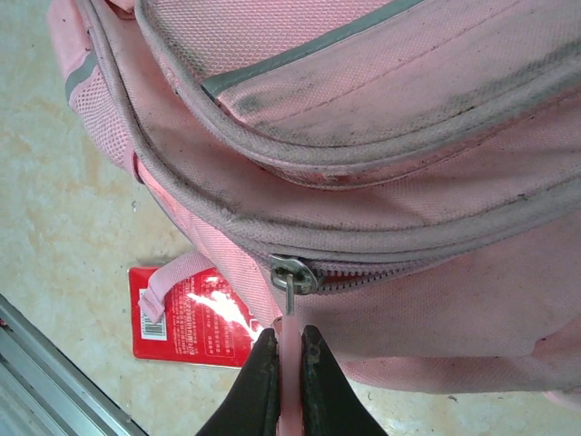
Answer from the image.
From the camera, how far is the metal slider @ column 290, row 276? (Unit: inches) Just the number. 4.3
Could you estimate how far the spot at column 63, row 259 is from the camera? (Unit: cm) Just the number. 34.2
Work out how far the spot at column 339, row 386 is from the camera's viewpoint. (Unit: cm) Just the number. 7.1
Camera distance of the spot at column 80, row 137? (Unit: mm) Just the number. 344
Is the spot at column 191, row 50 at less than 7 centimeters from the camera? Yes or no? no
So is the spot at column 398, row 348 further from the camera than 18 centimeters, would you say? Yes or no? no
